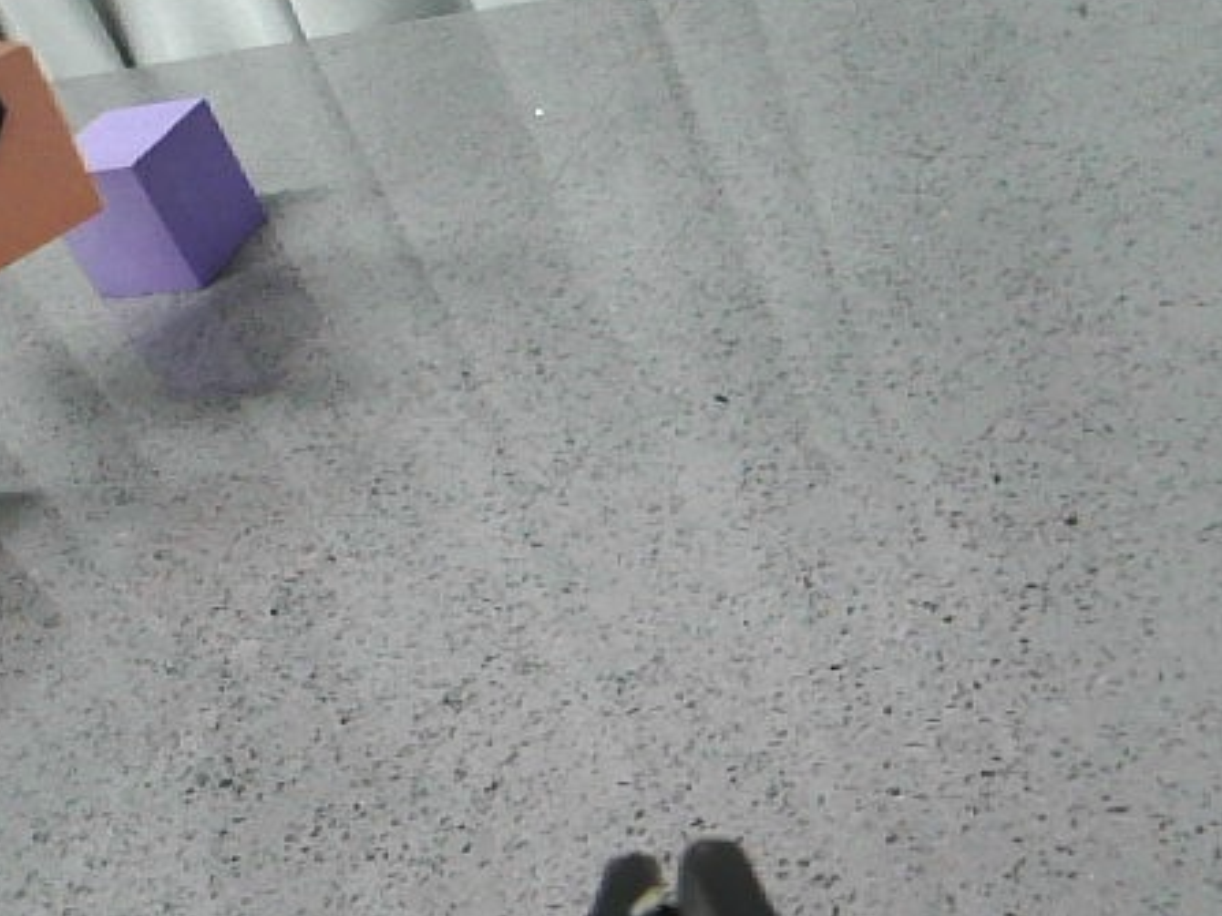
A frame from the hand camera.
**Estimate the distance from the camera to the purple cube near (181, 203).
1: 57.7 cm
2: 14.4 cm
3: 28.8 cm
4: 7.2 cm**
1

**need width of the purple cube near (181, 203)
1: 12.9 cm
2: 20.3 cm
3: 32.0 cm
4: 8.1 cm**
4

